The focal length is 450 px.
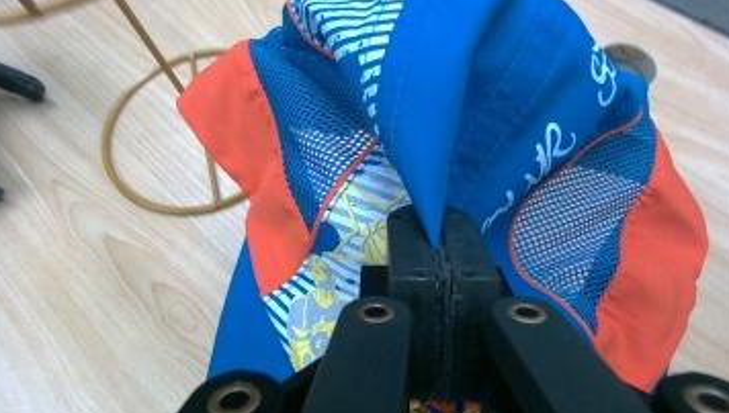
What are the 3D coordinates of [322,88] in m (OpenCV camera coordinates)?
(-0.013, -0.036, 0.137)

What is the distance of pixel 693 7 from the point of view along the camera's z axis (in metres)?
1.191

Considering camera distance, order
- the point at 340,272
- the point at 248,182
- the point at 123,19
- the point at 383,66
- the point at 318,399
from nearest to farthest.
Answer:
the point at 318,399 → the point at 383,66 → the point at 340,272 → the point at 248,182 → the point at 123,19

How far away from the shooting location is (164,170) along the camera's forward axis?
34.8cm

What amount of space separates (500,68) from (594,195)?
5.0 cm

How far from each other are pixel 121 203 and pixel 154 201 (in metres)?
0.025

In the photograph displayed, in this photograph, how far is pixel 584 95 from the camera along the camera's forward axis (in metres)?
0.118

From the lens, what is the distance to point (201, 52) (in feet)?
1.311

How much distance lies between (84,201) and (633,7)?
492 millimetres

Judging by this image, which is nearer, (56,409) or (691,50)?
(56,409)

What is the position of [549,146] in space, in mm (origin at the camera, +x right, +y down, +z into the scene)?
(51, -17, 120)

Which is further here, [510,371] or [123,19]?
[123,19]

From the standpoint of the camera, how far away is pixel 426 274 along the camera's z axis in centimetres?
8.2

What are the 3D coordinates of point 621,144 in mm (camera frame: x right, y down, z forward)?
(77, -19, 129)

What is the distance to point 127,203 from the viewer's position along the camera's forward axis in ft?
1.109

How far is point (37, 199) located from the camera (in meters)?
0.346

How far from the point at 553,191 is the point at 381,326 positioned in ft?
0.292

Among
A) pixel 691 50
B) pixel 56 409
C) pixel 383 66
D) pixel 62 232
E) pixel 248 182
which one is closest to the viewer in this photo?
pixel 383 66

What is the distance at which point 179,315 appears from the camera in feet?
0.975

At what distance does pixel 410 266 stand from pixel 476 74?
0.191 ft

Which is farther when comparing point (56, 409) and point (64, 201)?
point (64, 201)

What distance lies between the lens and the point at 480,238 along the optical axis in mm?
93

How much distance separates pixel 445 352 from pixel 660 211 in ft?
0.304
